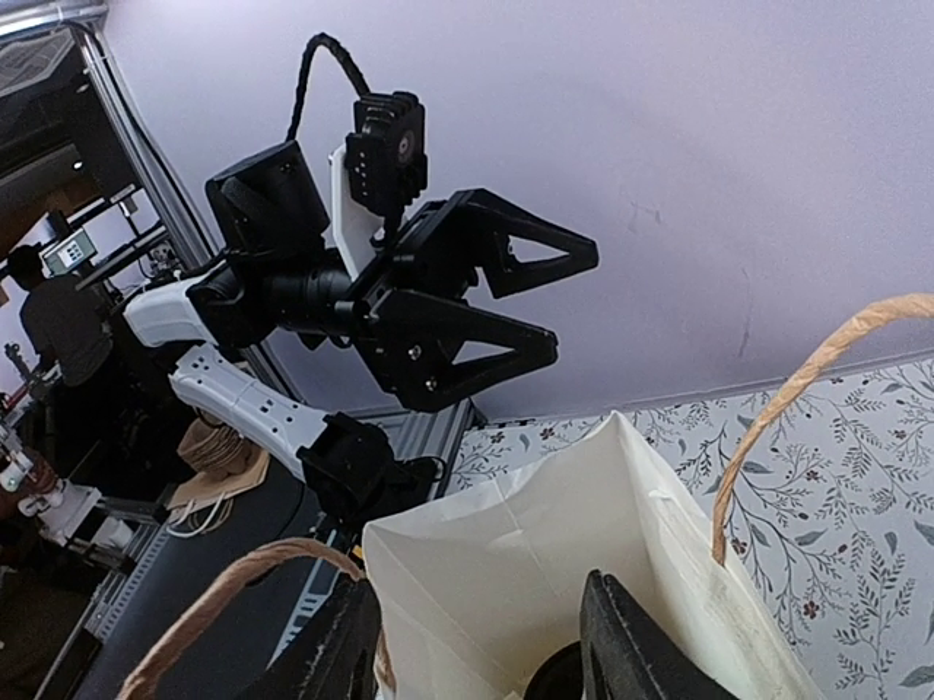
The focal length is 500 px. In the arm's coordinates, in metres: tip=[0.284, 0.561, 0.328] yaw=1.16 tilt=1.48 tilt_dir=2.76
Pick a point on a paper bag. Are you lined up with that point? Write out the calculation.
Paper bag: at (477, 572)
Where the gripper would land if lowered vertically: below the picture
Gap right in the picture ≈ -0.031 m
Gap up in the picture ≈ 0.073 m
Picture right, in the arm's axes = (cos(yaw), sin(yaw)) = (cos(1.16), sin(1.16)) = (0.399, 0.917)
Picture up, in the arm's axes = (-sin(yaw), cos(yaw)) = (-0.917, 0.399)
Move = gap right * picture right + gap up * picture up = -0.031 * (0.399, 0.917) + 0.073 * (-0.917, 0.399) = (-0.079, 0.001) m
Target = tip + move = (0.284, 0.561) + (-0.079, 0.001) = (0.205, 0.562) m
Distance to move = sqrt((-0.079)^2 + 0.001^2) = 0.079 m
Lined up (within 0.02 m)? 0.079 >= 0.02, so no
